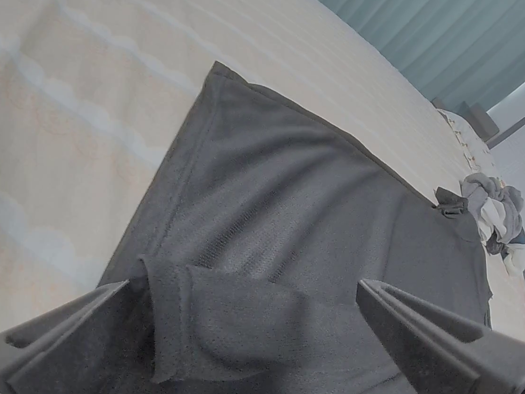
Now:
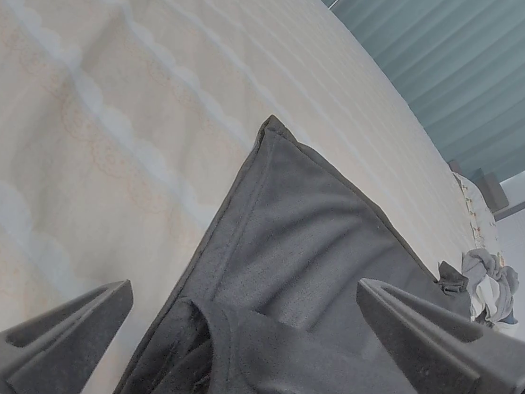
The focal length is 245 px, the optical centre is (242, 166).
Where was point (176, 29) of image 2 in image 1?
[111, 6]
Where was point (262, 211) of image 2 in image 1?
[215, 145]
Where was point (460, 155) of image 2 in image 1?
[442, 92]
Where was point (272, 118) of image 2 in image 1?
[216, 64]
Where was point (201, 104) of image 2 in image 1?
[141, 63]
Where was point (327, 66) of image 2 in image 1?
[279, 20]
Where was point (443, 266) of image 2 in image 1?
[439, 191]
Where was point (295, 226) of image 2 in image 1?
[255, 157]
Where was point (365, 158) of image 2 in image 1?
[331, 96]
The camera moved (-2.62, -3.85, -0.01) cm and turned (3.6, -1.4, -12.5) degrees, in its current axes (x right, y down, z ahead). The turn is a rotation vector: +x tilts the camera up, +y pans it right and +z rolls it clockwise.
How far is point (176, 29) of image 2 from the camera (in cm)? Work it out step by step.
In image 1: (111, 6)
Lens distortion: too large to triangulate
Depth ≈ 21.6 cm
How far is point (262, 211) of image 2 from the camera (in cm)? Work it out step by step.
In image 1: (215, 145)
Lens distortion: small
Without the rotation = (215, 145) rotated by (-3.6, 1.4, 12.5) degrees = (225, 156)
Parallax in y = 156 - 211 = -55 px
Pixels from centre = 156 - 166 = -10 px
Depth = (focal length · move down - pixels from centre · move ahead) / parallax = (245 · (-3.85) - (-10) · (-0.01)) / (-55) = (-943.25 - 0.1) / (-55) = -943.35 / (-55) = 17.2 cm
